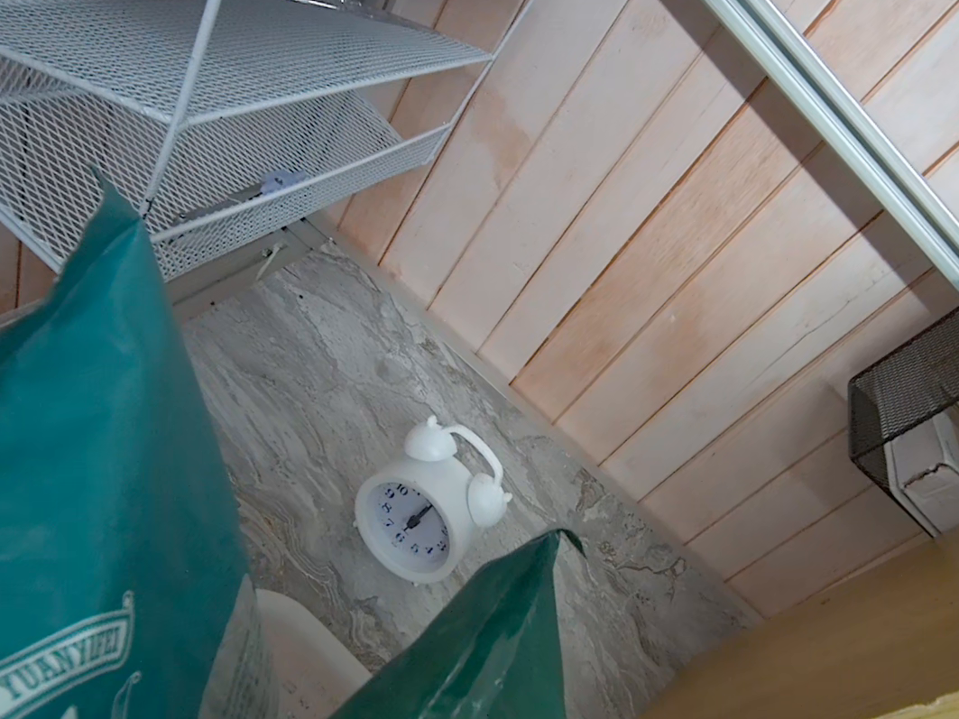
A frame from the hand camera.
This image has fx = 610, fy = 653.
the white alarm clock grip opening: 7.3 centimetres
